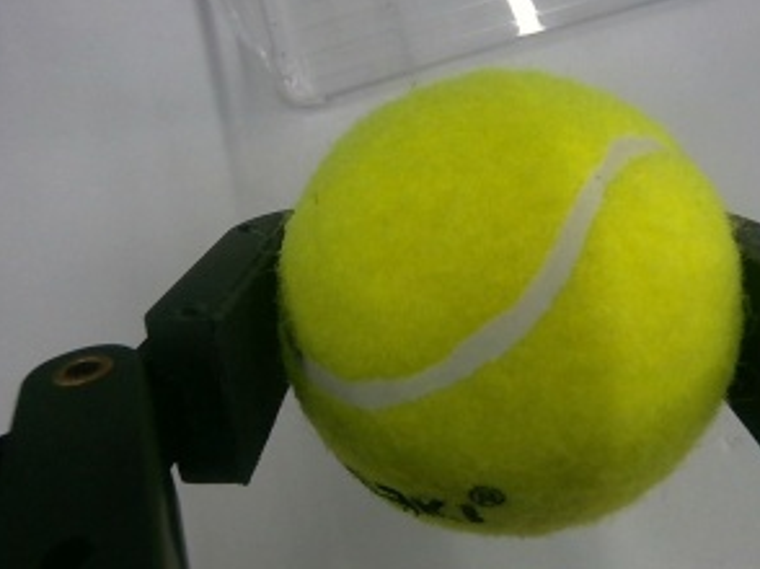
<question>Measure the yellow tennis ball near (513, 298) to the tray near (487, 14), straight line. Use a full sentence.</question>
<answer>Going straight from the yellow tennis ball near (513, 298) to the tray near (487, 14) covers 0.167 m.</answer>
